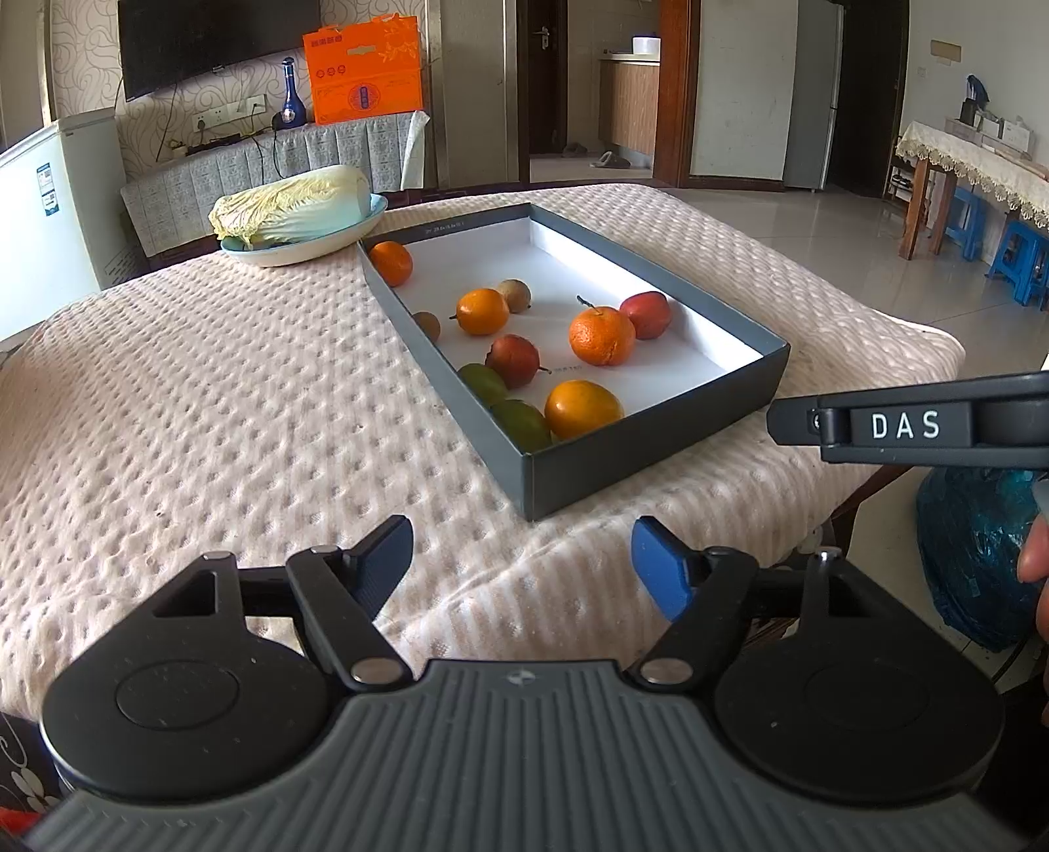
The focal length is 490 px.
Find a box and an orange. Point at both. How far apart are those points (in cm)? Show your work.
Box: at (366, 69), depth ≈ 132.8 cm
Orange: at (581, 406), depth ≈ 22.6 cm
Gap across the image ≈ 130.6 cm
Depth gap = 132.8 - 22.6 = 110.2 cm
Distance = √(gap across the image² + depth gap²) = √(130.6² + 110.2²) = 170.9 cm
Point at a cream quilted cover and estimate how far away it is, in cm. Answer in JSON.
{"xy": [209, 404], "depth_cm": 28.1}
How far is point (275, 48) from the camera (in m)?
1.374
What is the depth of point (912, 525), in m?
0.719
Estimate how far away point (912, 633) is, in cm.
5.4
